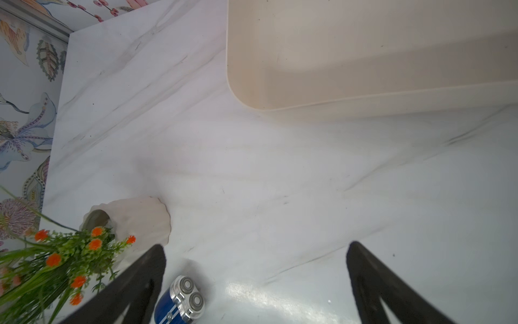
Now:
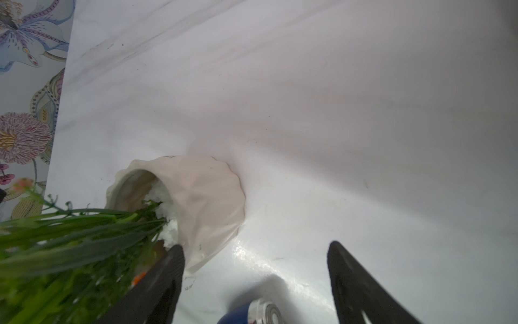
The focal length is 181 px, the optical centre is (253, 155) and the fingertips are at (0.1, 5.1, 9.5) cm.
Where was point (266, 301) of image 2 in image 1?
[182, 276]
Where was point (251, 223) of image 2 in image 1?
[174, 231]
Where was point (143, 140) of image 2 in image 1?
[106, 195]
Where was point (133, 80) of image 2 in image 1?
[99, 157]
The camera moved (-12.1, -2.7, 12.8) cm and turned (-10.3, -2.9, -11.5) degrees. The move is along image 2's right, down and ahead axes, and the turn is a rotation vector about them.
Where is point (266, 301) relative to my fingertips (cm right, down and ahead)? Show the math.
Match in image 1: (182, 276)
Lens distortion: small
With the camera's turn undone = (182, 276) rotated by (10.3, 2.9, 11.5) degrees = (181, 219)
Disparity in x = 181 − 266 = -85 px
Pixels from centre = 181 − 253 = -72 px
Depth = (focal length × move right − pixels from centre × move ahead) ÷ disparity = (181 × (-12.1) − (-72) × 12.8) ÷ (-85) = (-2190.1 − (-921.6)) ÷ (-85) = -1268.5 ÷ (-85) = 14.9 cm
Right of the camera ≈ 1.1 cm
Down from the camera ≈ 11.2 cm
Offset = (right, down, depth) − fingertips = (1.1, 11.2, 14.9) − (0.1, 5.1, 9.5) = (1.0, 6.1, 5.4) cm
Between the fingers? no
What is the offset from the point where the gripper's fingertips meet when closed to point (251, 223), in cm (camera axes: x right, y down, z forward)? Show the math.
Match in image 1: (174, 231)
Lens distortion: small
With the camera's turn undone = (174, 231) rotated by (10.3, 2.9, 11.5) degrees = (179, 179)
Disparity in x = 179 − 251 = -72 px
Pixels from centre = 179 − 253 = -74 px
Depth = (focal length × move right − pixels from centre × move ahead) ÷ disparity = (181 × (-12.1) − (-74) × 12.8) ÷ (-72) = (-2190.1 − (-947.2)) ÷ (-72) = -1242.9 ÷ (-72) = 17.3 cm
Right of the camera ≈ -0.2 cm
Down from the camera ≈ 6.0 cm
Offset = (right, down, depth) − fingertips = (-0.2, 6.0, 17.3) − (0.1, 5.1, 9.5) = (-0.3, 0.9, 7.8) cm
Between the fingers? no
